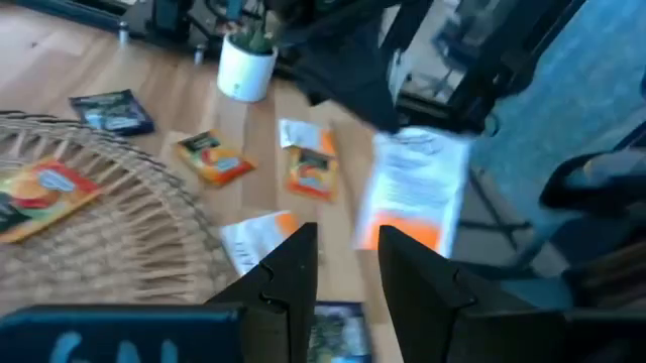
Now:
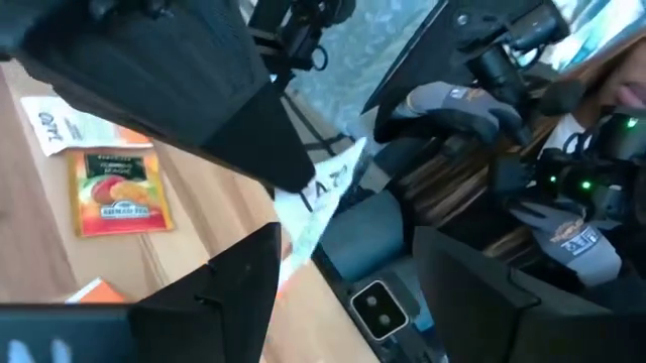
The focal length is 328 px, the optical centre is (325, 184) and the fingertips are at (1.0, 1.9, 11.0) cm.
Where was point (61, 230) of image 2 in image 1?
[279, 182]
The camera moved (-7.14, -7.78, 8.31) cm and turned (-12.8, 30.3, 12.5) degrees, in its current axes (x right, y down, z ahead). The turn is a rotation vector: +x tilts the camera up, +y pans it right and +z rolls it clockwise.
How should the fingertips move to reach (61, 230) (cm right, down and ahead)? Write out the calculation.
Match in image 1: (279, 182)
Lens distortion: small
Corrected for the turn = (279, 182) rotated by (12.8, -30.3, -12.5) degrees = (54, 132)
Parallax in y = 132 - 230 = -98 px
Pixels from centre = 132 - 184 = -52 px
Depth = (focal length × move down - pixels from centre × move ahead) / parallax = (328 × (-7.78) - (-52) × 8.31) / (-98) = (-2551.84 - (-432.12)) / (-98) = -2119.72 / (-98) = 21.6 cm
Right of the camera ≈ -17.6 cm
Down from the camera ≈ 3.1 cm
Offset = (right, down, depth) - fingertips = (-17.6, 3.1, 21.6) - (1.0, 1.9, 11.0) = (-18.6, 1.2, 10.6) cm
Would the fingertips close on that exact spot? no
